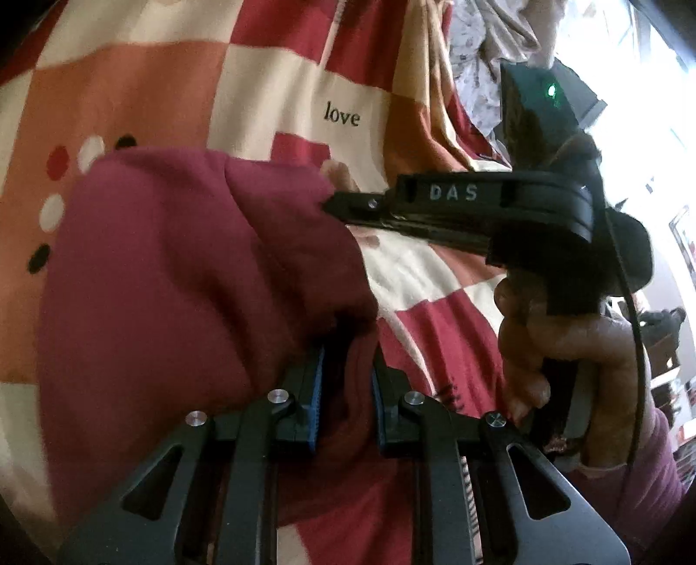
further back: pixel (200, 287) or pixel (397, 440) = Pixel (200, 287)
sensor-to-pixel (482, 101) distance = 43.6 cm
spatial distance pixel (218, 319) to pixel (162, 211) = 6.3 cm
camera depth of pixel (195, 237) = 11.0 cm
